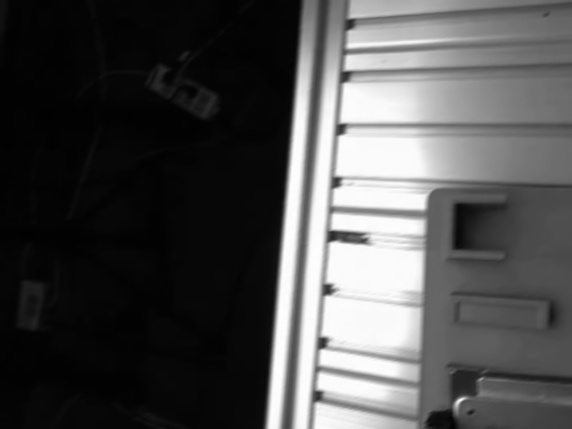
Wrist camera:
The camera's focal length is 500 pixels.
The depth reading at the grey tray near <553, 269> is 0.291 metres.
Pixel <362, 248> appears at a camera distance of 0.339 metres.
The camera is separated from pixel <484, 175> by 0.319 metres.
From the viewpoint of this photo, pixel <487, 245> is 0.306 metres away.
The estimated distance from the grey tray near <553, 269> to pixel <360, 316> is 0.121 metres.
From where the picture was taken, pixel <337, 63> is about 0.350 metres away.
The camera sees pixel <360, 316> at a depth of 0.336 metres.
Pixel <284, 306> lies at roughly 0.342 metres from the camera.
